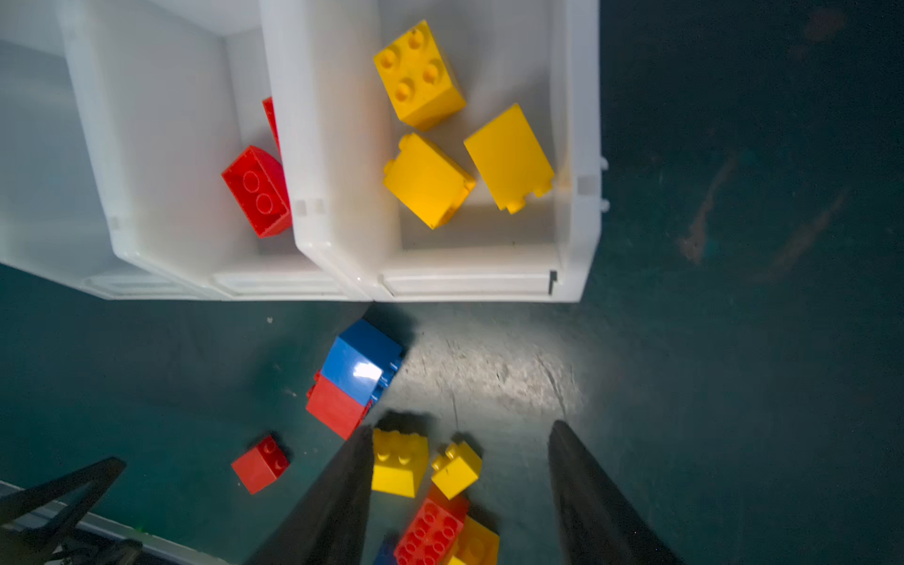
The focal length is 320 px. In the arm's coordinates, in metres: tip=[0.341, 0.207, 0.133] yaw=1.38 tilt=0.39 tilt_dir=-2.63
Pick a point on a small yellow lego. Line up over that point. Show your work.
Small yellow lego: pixel (425, 179)
Going straight down, the gripper lands at: (496, 312)
Gap right in the image ≈ -0.035 m
Gap up in the image ≈ 0.079 m
Image right, in the arm's axes = (cos(yaw), sin(yaw)) = (cos(1.38), sin(1.38)) = (0.190, 0.982)
Image up, in the arm's axes = (-sin(yaw), cos(yaw)) = (-0.982, 0.190)
Move = gap right × image right + gap up × image up = -0.035 × (0.190, 0.982) + 0.079 × (-0.982, 0.190) = (-0.084, -0.019) m
New position = tip + move = (0.341, 0.207) + (-0.084, -0.019) = (0.257, 0.188) m
Length of the move = √((-0.084)² + (-0.019)²) = 0.086 m
Lined up before the move (within 0.02 m)? 0.086 ≥ 0.02, so no
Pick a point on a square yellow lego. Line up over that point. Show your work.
Square yellow lego: pixel (504, 146)
Going straight down, the gripper lands at: (496, 312)
Gap right in the image ≈ 0.006 m
Gap up in the image ≈ 0.093 m
Image right, in the arm's axes = (cos(yaw), sin(yaw)) = (cos(1.38), sin(1.38)) = (0.190, 0.982)
Image up, in the arm's axes = (-sin(yaw), cos(yaw)) = (-0.982, 0.190)
Move = gap right × image right + gap up × image up = 0.006 × (0.190, 0.982) + 0.093 × (-0.982, 0.190) = (-0.090, 0.024) m
New position = tip + move = (0.341, 0.207) + (-0.090, 0.024) = (0.251, 0.231) m
Length of the move = √((-0.090)² + 0.024²) = 0.093 m
Lined up before the move (within 0.02 m)? 0.093 ≥ 0.02, so no
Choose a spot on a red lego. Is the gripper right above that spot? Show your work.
Red lego: pixel (255, 179)
Going straight down, the gripper lands at: (496, 312)
Gap right in the image ≈ -0.161 m
Gap up in the image ≈ 0.083 m
Image right, in the arm's axes = (cos(yaw), sin(yaw)) = (cos(1.38), sin(1.38)) = (0.190, 0.982)
Image up, in the arm's axes = (-sin(yaw), cos(yaw)) = (-0.982, 0.190)
Move = gap right × image right + gap up × image up = -0.161 × (0.190, 0.982) + 0.083 × (-0.982, 0.190) = (-0.112, -0.142) m
New position = tip + move = (0.341, 0.207) + (-0.112, -0.142) = (0.229, 0.065) m
Length of the move = √((-0.112)² + (-0.142)²) = 0.181 m
Lined up (within 0.02 m)? 0.181 ≥ 0.02, so no
